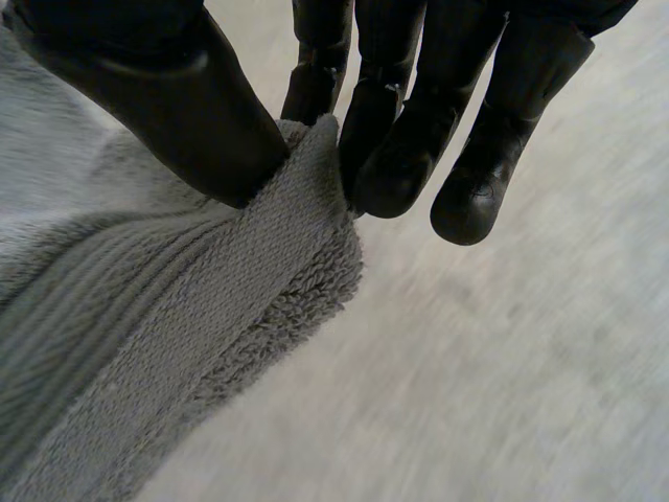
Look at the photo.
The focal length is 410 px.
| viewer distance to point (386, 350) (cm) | 51.5 |
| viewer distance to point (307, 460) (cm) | 49.2 |
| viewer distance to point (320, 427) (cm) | 50.0 |
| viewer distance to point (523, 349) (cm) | 50.6 |
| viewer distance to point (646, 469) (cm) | 47.1 |
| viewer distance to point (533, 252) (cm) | 53.2 |
